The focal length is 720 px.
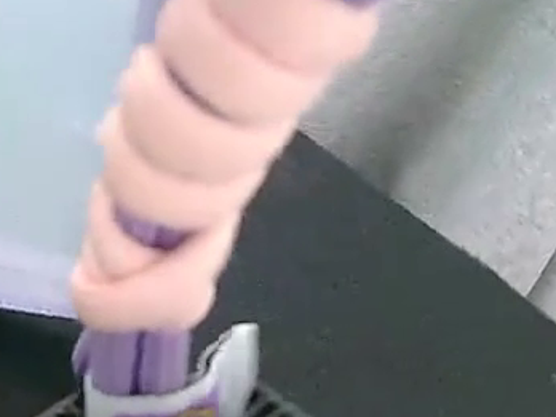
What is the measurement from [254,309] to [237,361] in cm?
16.8

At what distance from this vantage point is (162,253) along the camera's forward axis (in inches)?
3.63

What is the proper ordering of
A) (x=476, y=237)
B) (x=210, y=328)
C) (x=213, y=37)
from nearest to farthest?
(x=213, y=37) → (x=210, y=328) → (x=476, y=237)

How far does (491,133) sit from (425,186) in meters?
0.074

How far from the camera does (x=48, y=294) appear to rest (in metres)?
0.232

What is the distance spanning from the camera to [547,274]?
1.971 ft

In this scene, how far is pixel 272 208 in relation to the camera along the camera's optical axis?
13.15 inches

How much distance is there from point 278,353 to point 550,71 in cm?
38.0

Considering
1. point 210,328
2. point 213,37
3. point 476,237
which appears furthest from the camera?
point 476,237

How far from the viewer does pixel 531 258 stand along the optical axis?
58.6cm

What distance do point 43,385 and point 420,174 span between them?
0.484 m

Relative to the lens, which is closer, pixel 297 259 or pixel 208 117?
pixel 208 117

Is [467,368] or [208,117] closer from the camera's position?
[208,117]

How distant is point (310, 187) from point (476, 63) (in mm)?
284

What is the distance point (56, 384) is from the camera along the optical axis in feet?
0.712

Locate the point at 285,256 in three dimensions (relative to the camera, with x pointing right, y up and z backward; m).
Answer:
(0.003, -0.021, -0.312)

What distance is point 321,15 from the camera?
0.078 meters

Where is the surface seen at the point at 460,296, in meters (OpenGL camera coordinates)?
(0.083, -0.041, -0.341)

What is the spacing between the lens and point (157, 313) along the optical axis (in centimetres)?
9.5

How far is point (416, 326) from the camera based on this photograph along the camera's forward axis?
31.2cm

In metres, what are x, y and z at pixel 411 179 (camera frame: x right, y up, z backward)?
(0.116, 0.024, -0.659)

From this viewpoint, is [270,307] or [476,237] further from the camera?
[476,237]

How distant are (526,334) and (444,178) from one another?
0.980 feet
